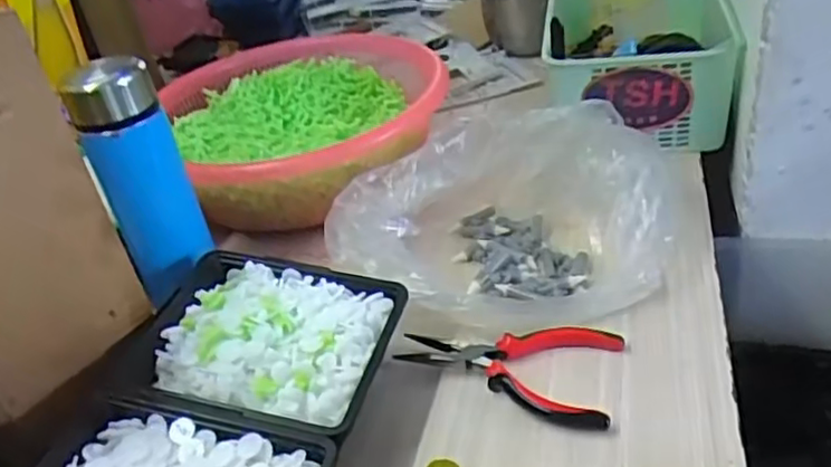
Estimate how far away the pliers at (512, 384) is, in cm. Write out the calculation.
Opposite edges: (393, 358), (624, 341)
Actual size across the line of sight ≈ 16.4 cm
Apparent size = √((624 - 393)² + (358 - 341)²) = 232 px
Focal length ≈ 720 px
Depth = focal length × actual size / apparent size = 720 × 16.4 / 232 = 50.9 cm
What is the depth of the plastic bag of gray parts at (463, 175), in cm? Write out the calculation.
Opposite edges: (326, 247), (674, 195)
Actual size across the line of sight ≈ 28.7 cm
Apparent size = √((674 - 326)² + (247 - 195)²) = 352 px
Depth = focal length × actual size / apparent size = 720 × 28.7 / 352 = 58.7 cm
